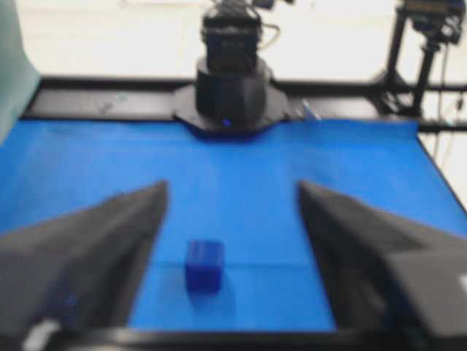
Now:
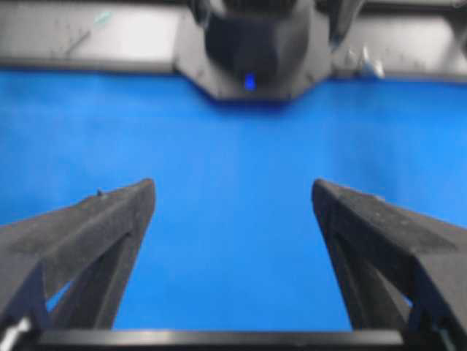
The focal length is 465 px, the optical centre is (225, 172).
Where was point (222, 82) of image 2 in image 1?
[207, 122]
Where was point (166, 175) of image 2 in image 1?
[169, 174]
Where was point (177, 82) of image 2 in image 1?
[176, 126]
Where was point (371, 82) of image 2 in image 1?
[311, 124]
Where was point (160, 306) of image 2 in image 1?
[167, 240]
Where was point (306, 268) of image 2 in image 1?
[270, 219]
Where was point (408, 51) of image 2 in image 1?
[338, 111]
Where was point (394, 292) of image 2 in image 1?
on the gripper
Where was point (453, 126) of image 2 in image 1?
[371, 147]
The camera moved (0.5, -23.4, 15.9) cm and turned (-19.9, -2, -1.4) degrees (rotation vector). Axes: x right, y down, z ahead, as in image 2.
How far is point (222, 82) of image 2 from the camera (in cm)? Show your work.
Match in image 1: (207, 122)
Lens distortion: small
Without the rotation = (207, 122) rotated by (19.9, 2, 1.4) degrees = (226, -55)
Parallax in y = -55 - 82 = -137 px
Pixels from centre = -55 - 172 = -227 px
Depth = (focal length * move down - pixels from centre * move ahead) / parallax = (465 * (-23.4) - (-227) * 15.9) / (-137) = (-10881 - (-3609.3)) / (-137) = -7271.7 / (-137) = 53.1 cm
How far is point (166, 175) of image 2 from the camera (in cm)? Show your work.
Match in image 1: (169, 174)
Lens distortion: small
Without the rotation = (169, 174) rotated by (19.9, 2, 1.4) degrees = (185, 5)
Parallax in y = 5 - 175 = -170 px
Pixels from centre = 5 - 172 = -167 px
Depth = (focal length * move down - pixels from centre * move ahead) / parallax = (465 * (-23.4) - (-167) * 15.9) / (-170) = (-10881 - (-2655.3)) / (-170) = -8225.7 / (-170) = 48.4 cm
